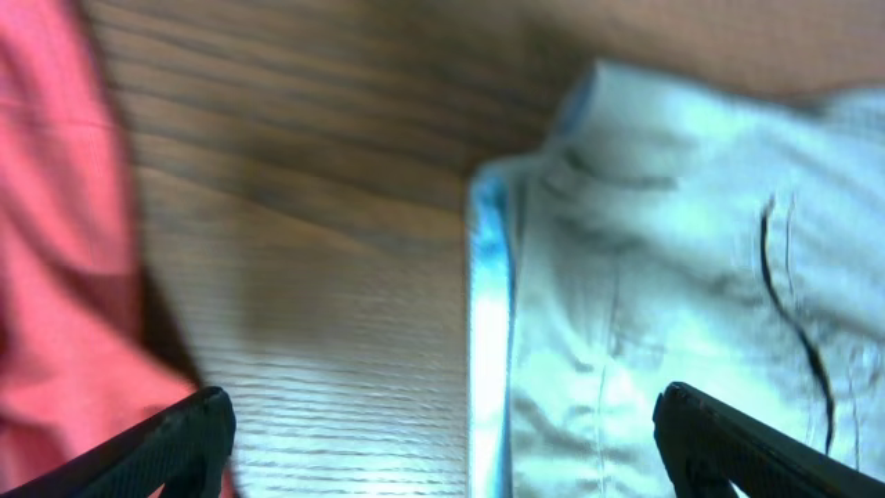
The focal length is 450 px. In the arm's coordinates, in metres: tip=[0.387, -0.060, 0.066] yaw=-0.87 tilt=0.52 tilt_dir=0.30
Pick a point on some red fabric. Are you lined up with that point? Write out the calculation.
Red fabric: at (85, 386)
Spot straight below the gripper: (398, 341)
Error right in the picture ≈ -0.098 m
Error up in the picture ≈ -0.009 m
Picture right, in the arm's axes = (cos(yaw), sin(yaw)) = (cos(-0.87), sin(-0.87)) = (0.645, -0.764)
Picture up, in the arm's axes = (-sin(yaw), cos(yaw)) = (0.764, 0.645)
Move = error right · picture right + error up · picture up = -0.098 · (0.645, -0.764) + (-0.009) · (0.764, 0.645) = (-0.070, 0.069) m
New position = tip + move = (0.387, -0.060) + (-0.070, 0.069) = (0.317, 0.009) m
Distance to move = √((-0.070)² + 0.069²) = 0.098 m
Lined up (within 0.02 m)? 0.098 ≥ 0.02, so no
